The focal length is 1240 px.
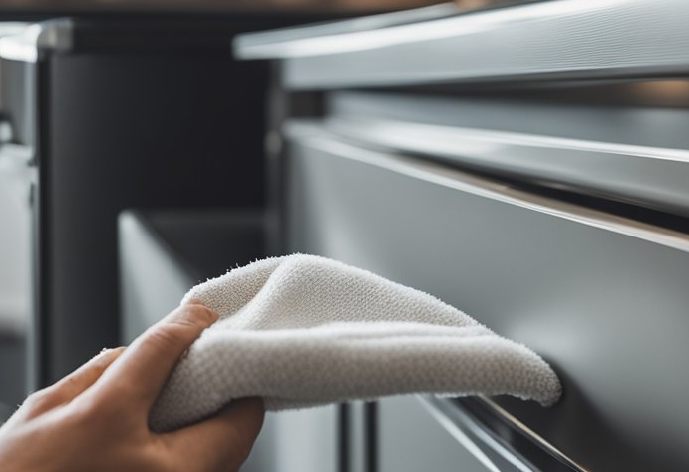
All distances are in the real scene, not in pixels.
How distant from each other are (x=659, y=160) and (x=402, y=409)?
0.18 metres

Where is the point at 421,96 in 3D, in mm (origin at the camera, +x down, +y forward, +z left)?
(-67, 598, -37)

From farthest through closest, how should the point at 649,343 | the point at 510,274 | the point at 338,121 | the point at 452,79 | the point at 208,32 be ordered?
the point at 208,32 > the point at 338,121 > the point at 452,79 > the point at 510,274 > the point at 649,343

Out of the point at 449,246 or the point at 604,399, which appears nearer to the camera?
the point at 604,399

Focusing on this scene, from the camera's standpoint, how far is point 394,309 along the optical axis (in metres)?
0.40

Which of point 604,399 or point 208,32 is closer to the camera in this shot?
point 604,399

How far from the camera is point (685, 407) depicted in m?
0.32

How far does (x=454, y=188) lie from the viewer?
46 centimetres

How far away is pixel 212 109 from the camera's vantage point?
892mm

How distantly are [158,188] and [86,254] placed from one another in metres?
0.08

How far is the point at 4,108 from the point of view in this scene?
36.2 inches

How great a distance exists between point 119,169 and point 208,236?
78 mm

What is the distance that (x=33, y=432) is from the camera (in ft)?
1.09

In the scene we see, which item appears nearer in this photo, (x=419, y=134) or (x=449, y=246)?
(x=449, y=246)

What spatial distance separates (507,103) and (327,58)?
23 cm

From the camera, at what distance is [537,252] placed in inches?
15.6

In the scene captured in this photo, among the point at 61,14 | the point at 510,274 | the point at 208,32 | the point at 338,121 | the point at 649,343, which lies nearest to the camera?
the point at 649,343

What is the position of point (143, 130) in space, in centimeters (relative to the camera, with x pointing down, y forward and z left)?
(-7, 86, 14)

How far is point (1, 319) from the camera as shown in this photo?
8.05ft

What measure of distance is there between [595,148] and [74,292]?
1.67ft

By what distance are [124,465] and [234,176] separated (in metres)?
0.58

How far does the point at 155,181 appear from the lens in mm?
871

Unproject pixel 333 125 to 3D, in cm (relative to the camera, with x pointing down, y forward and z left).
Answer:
(-7, 74, 1)
